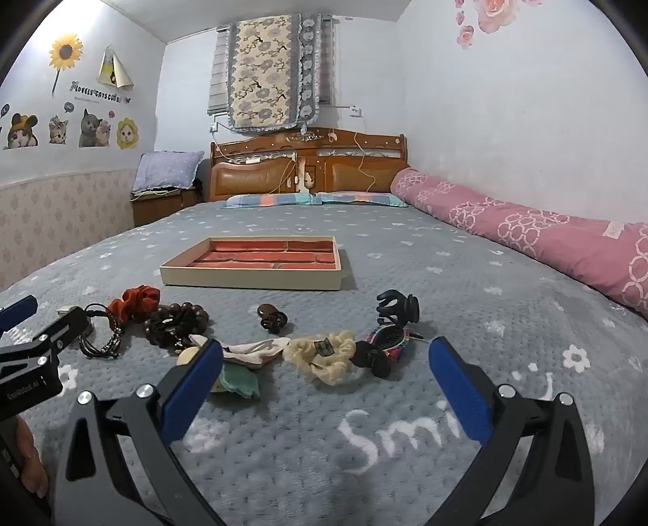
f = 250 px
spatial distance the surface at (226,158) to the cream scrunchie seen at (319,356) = 2.276 m
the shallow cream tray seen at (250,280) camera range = 0.392 m
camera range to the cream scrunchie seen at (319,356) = 0.223 m
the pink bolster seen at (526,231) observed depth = 0.567 m
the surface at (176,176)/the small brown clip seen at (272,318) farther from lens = The surface at (176,176)
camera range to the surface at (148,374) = 0.184 m
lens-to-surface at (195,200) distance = 1.939 m
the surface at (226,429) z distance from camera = 0.144 m
